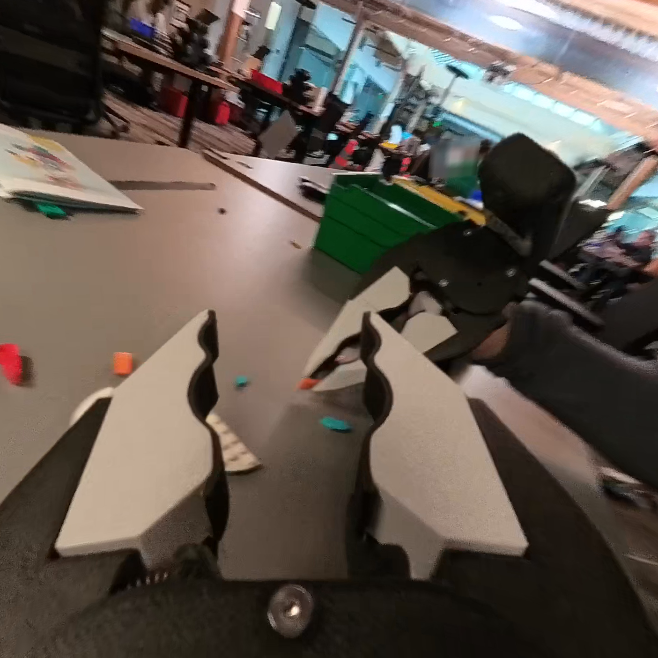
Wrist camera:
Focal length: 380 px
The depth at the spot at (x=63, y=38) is 159.4 centimeters.
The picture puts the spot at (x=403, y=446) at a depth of 7.9 centimeters.
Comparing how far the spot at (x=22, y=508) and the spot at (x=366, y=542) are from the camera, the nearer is the spot at (x=22, y=508).
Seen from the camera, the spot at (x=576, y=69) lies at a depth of 531.3 centimeters.
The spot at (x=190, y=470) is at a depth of 7.0 centimeters.
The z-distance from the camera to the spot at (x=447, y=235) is 28.0 centimeters.
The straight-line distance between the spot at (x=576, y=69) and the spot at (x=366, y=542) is 683.6 centimeters.
